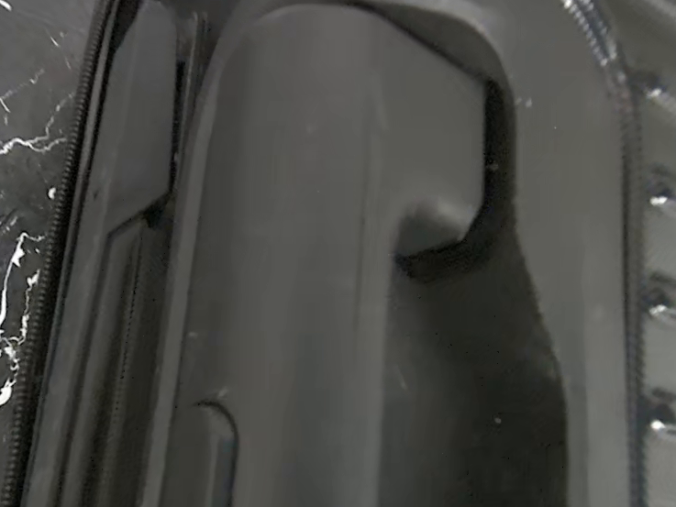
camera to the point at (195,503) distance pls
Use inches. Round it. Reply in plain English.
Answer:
The range from the camera to the point at (195,503) is 3 inches.
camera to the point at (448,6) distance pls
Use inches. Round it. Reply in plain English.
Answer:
The range from the camera to the point at (448,6) is 4 inches.
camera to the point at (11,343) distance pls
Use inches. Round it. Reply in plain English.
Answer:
The range from the camera to the point at (11,343) is 10 inches.
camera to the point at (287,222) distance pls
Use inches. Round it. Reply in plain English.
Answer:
The range from the camera to the point at (287,222) is 4 inches.
